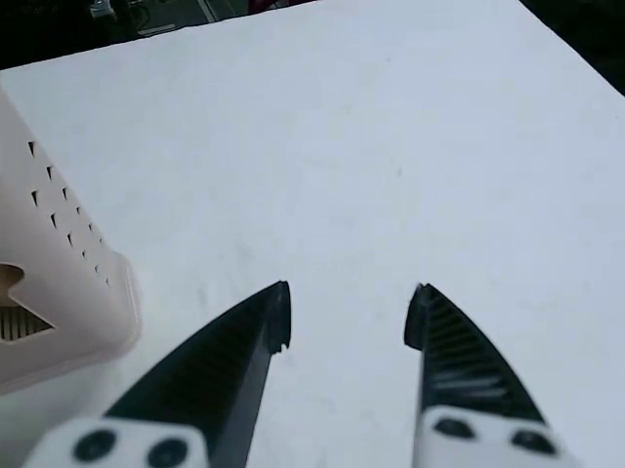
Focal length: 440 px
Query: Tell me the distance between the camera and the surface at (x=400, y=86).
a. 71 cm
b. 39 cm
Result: b.
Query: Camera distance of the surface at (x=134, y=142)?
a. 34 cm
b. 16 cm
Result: a.
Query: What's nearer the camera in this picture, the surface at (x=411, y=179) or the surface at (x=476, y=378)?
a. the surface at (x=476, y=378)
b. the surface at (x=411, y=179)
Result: a.
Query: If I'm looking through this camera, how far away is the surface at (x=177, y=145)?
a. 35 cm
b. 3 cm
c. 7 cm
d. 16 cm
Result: a.
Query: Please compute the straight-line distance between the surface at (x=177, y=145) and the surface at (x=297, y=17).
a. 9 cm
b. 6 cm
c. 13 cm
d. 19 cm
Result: d.
